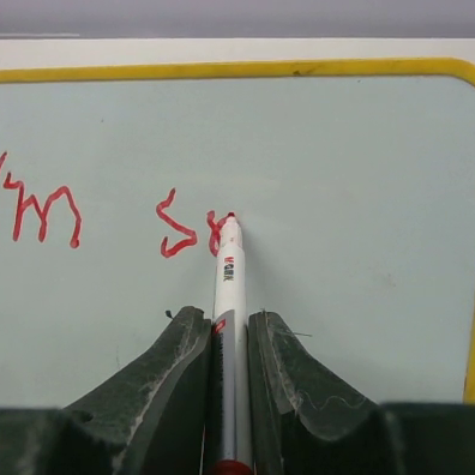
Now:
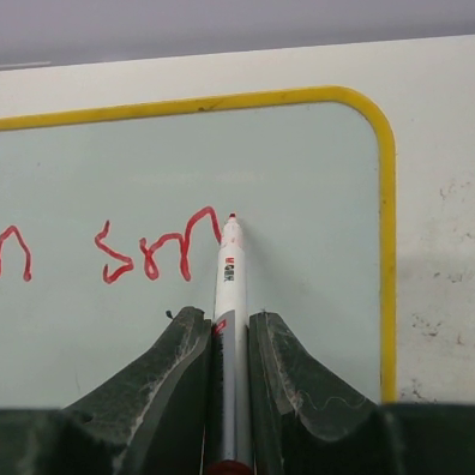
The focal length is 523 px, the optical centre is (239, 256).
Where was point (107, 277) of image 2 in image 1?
[165, 251]
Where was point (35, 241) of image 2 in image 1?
[88, 205]
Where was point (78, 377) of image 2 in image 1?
[121, 356]
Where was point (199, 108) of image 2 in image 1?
[293, 72]
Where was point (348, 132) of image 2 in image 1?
[462, 110]
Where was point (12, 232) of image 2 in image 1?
[63, 193]
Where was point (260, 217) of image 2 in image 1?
[349, 197]
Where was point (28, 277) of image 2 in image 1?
[75, 244]
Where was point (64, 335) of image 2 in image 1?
[110, 309]
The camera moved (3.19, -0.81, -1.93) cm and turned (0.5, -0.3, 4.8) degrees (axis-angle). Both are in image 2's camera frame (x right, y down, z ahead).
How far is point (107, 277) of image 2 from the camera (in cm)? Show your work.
Same point in image 1: (165, 251)
Lens distortion: small
Without the rotation = (165, 251) rotated by (-0.5, 0.3, -4.8) degrees = (168, 262)
Shift in x = 168 - 107 = 61 px
Pixels from centre = 168 - 239 = -71 px
Depth = (focal length * move right - pixels from centre * move ahead) / shift = (523 * 3.19 - (-71) * (-1.93)) / 61 = (1668.37 - 137.03) / 61 = 1531.34 / 61 = 25.1 cm
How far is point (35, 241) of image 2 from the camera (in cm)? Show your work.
Same point in image 1: (88, 205)
Lens distortion: small
Without the rotation = (88, 205) rotated by (-0.5, 0.3, -4.8) degrees = (88, 222)
Shift in x = 88 - 35 = 53 px
Pixels from centre = 88 - 239 = -151 px
Depth = (focal length * move right - pixels from centre * move ahead) / shift = (523 * 3.19 - (-151) * (-1.93)) / 53 = (1668.37 - 291.43) / 53 = 1376.94 / 53 = 26.0 cm
